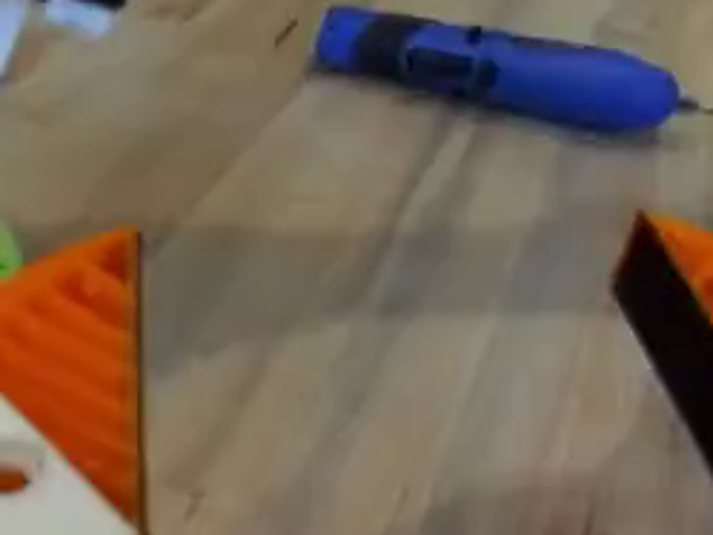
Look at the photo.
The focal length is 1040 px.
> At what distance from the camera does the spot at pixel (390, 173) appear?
56.4 centimetres or so.
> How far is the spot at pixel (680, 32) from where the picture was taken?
It's about 80.5 centimetres away.
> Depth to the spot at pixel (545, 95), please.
62.3 centimetres from the camera.
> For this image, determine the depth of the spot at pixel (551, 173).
Approximately 60.0 centimetres.
